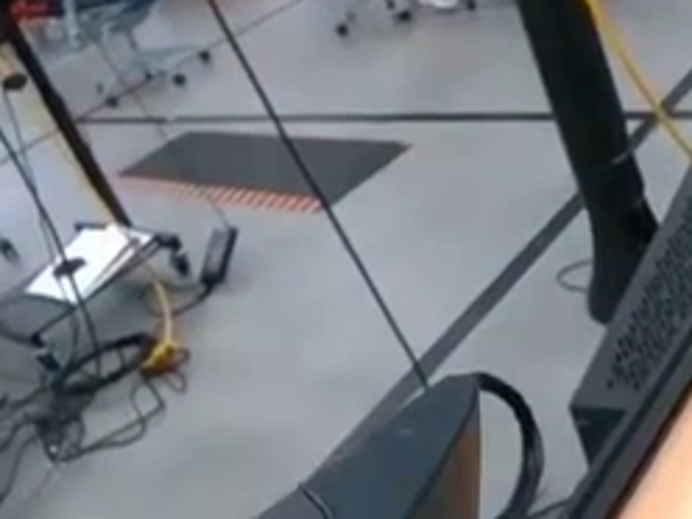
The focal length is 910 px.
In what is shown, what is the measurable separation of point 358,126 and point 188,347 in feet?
4.680

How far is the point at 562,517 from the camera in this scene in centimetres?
44.0

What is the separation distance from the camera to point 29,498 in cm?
235.8

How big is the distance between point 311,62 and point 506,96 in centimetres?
161.4

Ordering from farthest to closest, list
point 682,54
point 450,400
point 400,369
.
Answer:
point 682,54 > point 400,369 > point 450,400

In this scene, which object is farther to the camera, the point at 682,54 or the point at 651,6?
the point at 651,6

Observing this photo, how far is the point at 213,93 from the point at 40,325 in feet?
7.353

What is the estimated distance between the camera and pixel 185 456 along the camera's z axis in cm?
225.2

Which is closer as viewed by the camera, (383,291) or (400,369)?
(400,369)

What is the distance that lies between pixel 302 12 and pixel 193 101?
1214 millimetres

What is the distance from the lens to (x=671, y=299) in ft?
3.225

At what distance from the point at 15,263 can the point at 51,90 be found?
0.694m

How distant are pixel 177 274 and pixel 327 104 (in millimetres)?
1359

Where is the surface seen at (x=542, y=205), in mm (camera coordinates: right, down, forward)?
(591, -164, 2662)

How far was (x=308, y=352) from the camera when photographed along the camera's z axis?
243.8cm

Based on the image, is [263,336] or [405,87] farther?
[405,87]

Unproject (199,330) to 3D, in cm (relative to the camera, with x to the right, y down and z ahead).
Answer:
(-41.0, 20.8, 277.6)

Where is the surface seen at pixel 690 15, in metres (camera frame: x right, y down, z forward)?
(1.436, -1.031, 3.604)

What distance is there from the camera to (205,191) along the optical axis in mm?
3752

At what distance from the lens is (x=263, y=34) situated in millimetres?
5595

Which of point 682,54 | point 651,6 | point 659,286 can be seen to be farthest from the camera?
point 651,6

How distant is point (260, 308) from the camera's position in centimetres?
275.7

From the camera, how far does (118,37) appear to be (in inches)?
236.52
